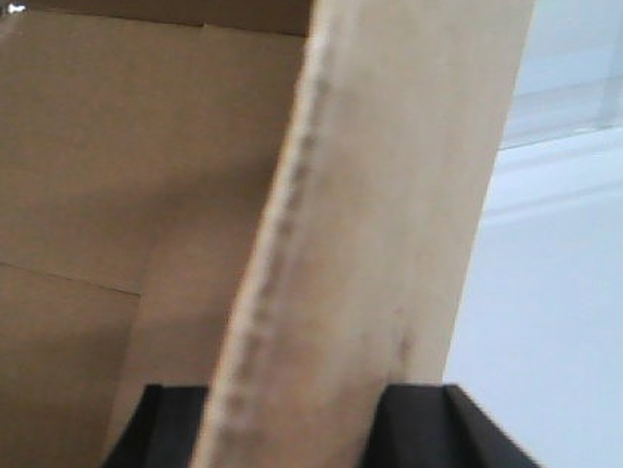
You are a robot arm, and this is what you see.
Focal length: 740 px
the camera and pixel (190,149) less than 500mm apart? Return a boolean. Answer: true
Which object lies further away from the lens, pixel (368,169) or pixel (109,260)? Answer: pixel (109,260)
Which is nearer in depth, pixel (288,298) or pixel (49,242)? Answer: pixel (288,298)
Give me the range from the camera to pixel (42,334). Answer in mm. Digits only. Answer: 356
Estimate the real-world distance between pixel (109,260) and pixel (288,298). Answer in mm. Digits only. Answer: 296
